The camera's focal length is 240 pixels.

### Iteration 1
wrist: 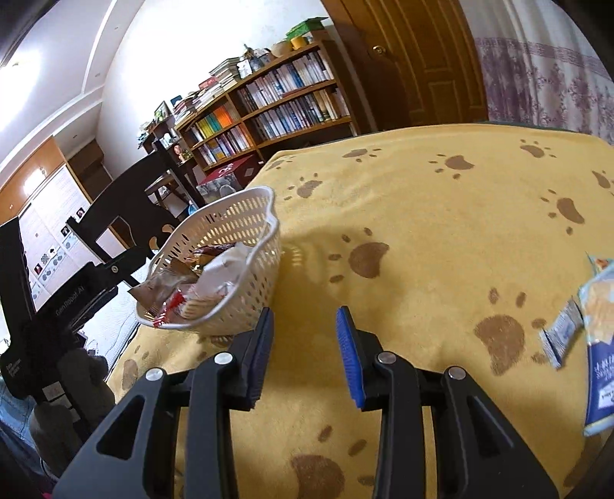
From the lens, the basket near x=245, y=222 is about 278 millimetres away.
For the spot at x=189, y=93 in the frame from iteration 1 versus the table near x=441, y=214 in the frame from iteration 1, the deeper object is the spot at x=189, y=93 in the frame from iteration 1.

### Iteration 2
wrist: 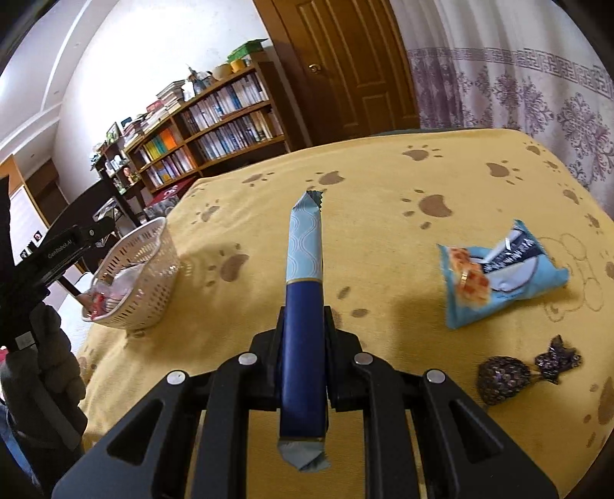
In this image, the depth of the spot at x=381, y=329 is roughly 167 millimetres.
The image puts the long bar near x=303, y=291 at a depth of 96 millimetres.
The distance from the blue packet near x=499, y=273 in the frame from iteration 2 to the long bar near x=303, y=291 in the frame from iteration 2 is 139 millimetres.
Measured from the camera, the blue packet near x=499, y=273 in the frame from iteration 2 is 124 millimetres away.
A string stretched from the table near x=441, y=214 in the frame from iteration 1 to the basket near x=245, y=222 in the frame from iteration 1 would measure 221 millimetres.
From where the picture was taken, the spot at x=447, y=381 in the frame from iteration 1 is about 60 millimetres away.
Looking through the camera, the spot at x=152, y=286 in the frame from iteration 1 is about 193 millimetres away.
